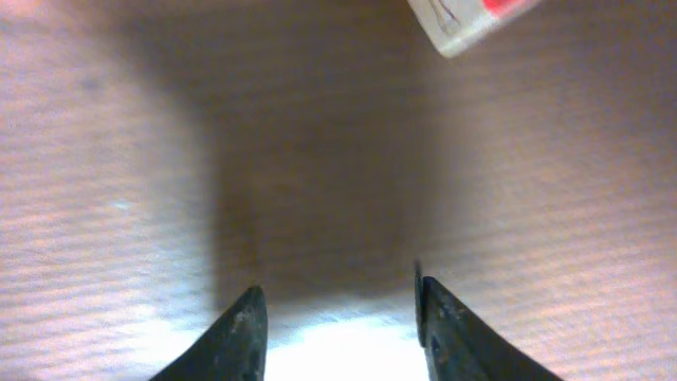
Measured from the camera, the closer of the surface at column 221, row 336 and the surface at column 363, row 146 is the surface at column 221, row 336.
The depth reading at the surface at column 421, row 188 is 11cm.
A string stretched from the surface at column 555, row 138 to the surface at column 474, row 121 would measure 3cm.
